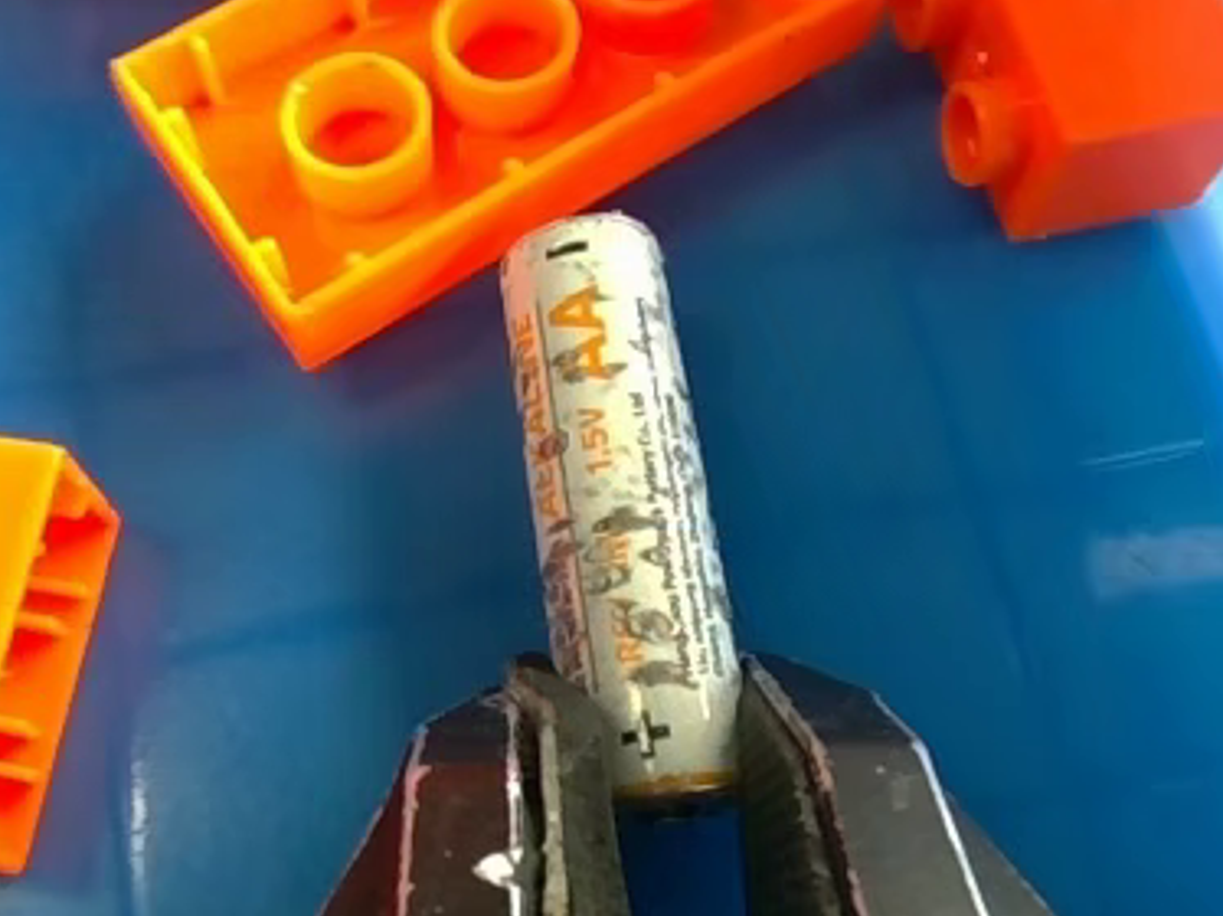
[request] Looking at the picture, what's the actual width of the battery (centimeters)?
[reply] 1.3 cm.
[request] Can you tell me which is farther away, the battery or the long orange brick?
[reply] The long orange brick.
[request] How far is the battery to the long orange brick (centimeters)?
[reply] 4.9 cm.
